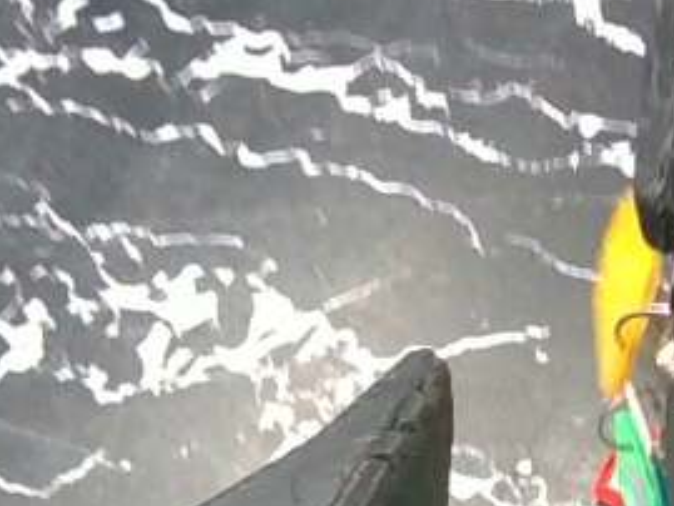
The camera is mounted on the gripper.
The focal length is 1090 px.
The distance from the camera to pixel (377, 296) is 349 millimeters.
Of pixel (432, 296) and pixel (161, 146), the one in front from the camera's view is pixel (432, 296).
The camera is separated from pixel (28, 361) by 374 millimeters.
The range from the camera to pixel (76, 219) is 402 millimeters.
From the lens, pixel (126, 241) is about 390 millimeters away.
As the crow flies, pixel (161, 146) to pixel (28, 361) is 89 millimeters.
Pixel (585, 41) sits 382 millimeters from the camera.
